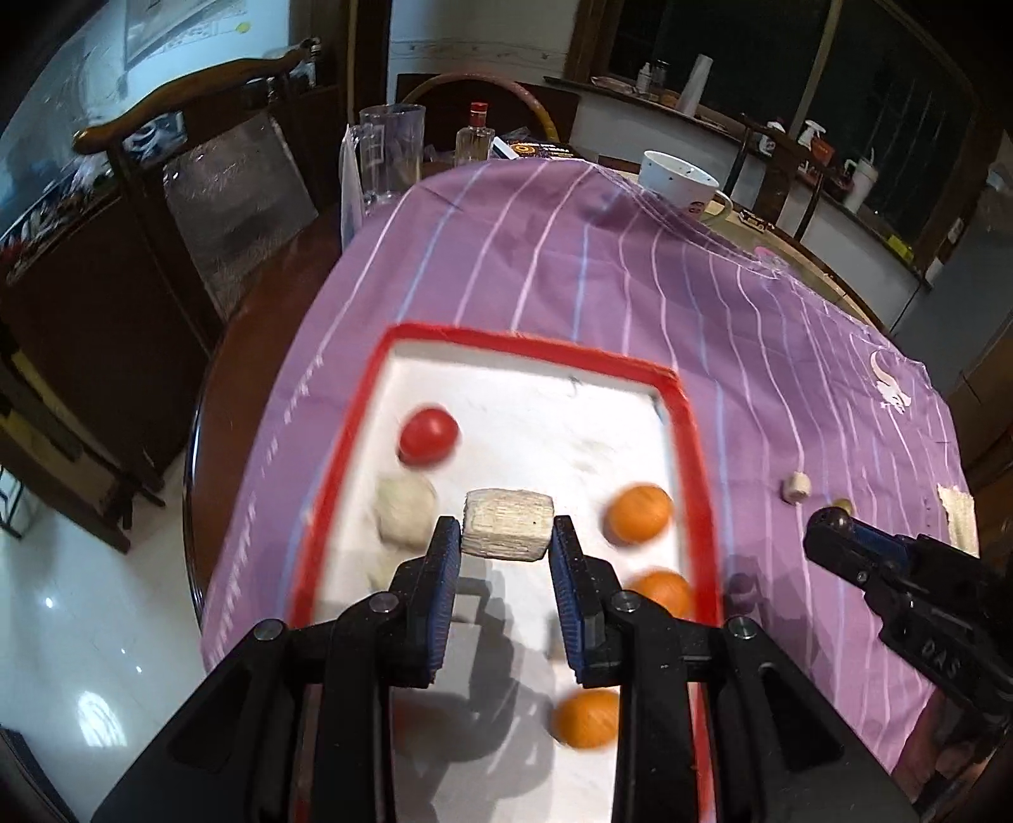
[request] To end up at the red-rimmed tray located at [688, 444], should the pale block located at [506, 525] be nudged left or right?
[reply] right
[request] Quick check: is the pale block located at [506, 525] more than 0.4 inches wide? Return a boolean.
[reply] true
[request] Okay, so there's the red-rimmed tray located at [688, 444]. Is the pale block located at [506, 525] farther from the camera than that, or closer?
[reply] closer
